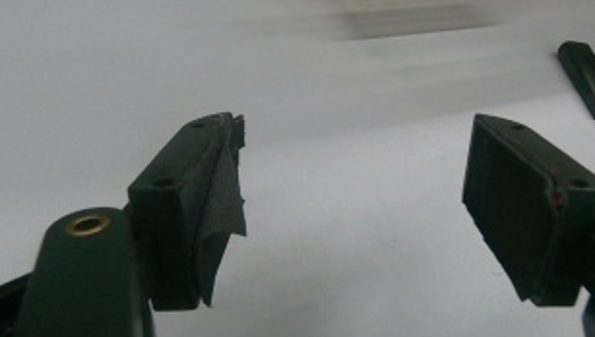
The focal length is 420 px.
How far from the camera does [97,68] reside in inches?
7.63

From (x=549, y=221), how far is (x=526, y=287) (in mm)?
16

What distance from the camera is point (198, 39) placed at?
0.216 m

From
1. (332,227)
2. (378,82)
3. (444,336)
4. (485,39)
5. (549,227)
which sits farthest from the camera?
(485,39)

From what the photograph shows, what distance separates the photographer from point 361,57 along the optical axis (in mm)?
222

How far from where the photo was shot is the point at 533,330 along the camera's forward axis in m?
0.131

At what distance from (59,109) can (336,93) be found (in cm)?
11.6

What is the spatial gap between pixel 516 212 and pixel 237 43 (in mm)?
169

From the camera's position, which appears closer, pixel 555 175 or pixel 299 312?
pixel 555 175

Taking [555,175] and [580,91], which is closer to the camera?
[555,175]

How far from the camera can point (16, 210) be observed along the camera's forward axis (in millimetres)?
144

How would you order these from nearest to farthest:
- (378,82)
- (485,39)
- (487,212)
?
(487,212) → (378,82) → (485,39)

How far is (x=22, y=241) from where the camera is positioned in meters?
0.137

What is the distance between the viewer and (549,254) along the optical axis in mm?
76

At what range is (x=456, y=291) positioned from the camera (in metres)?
0.138

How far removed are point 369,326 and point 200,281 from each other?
6.6 centimetres

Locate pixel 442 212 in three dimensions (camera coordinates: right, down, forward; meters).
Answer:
(0.057, 0.017, 0.159)

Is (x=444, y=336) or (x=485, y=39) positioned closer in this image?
(x=444, y=336)

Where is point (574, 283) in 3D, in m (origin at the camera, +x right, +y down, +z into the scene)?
(0.054, 0.022, 0.077)

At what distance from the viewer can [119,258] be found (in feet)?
0.222

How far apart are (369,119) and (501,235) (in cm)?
10.6

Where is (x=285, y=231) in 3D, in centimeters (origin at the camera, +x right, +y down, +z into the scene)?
(-0.4, 2.2, 14.8)

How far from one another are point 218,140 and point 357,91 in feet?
0.385
